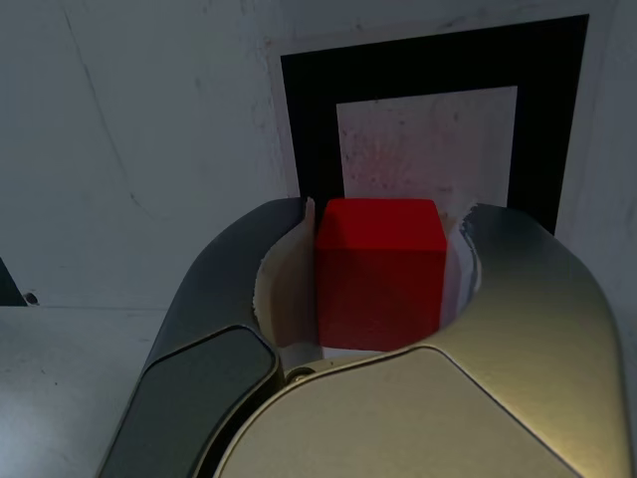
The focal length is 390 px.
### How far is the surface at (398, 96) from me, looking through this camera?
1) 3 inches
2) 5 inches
2)

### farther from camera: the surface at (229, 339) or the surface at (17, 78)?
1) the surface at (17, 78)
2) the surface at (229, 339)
1)

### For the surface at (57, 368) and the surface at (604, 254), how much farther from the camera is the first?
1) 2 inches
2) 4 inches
2)

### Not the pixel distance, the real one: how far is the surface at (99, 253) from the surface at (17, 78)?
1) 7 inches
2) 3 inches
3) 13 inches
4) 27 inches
2)

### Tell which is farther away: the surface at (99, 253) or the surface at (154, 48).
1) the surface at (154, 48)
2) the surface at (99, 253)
2)

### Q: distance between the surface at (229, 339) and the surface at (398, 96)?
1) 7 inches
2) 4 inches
2)

